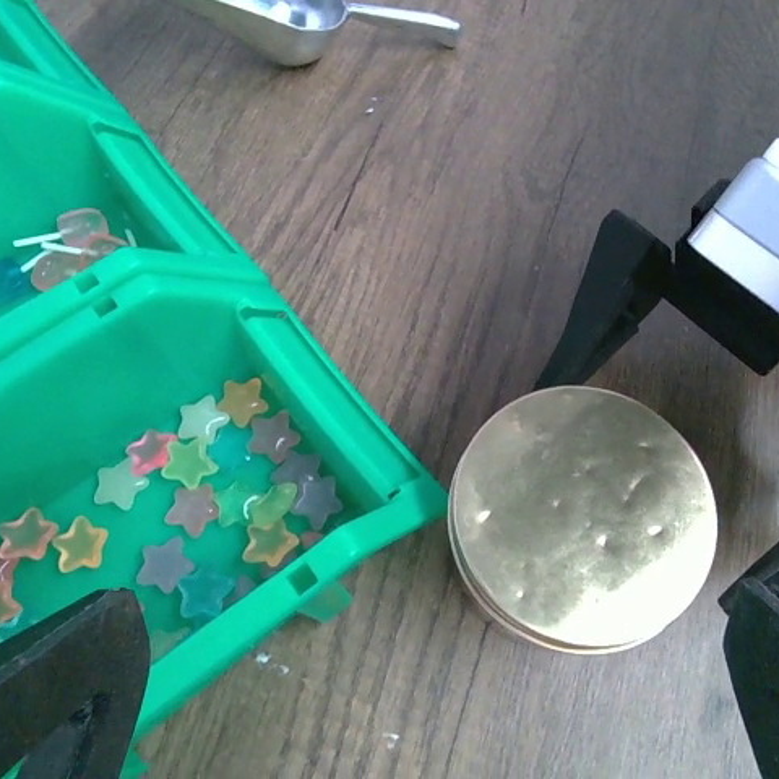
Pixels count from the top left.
Which side edge of the image, left or right, would the gold lid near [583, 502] reach first if pushed sideways along the shortest route out?

right

Would turning the camera left reduce the error in centring the gold lid?

no

